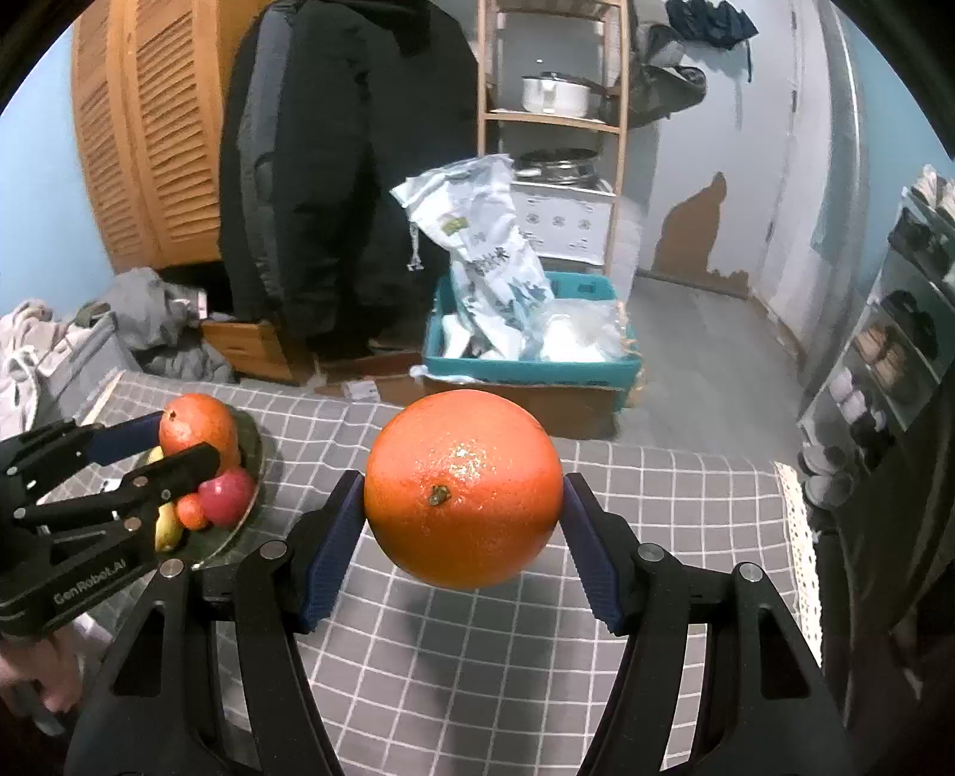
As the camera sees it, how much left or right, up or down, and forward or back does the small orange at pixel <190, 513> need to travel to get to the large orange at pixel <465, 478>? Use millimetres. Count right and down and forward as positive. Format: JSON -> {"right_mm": 310, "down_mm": -120, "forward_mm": -221}
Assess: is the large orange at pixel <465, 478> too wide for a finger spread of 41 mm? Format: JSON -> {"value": true}
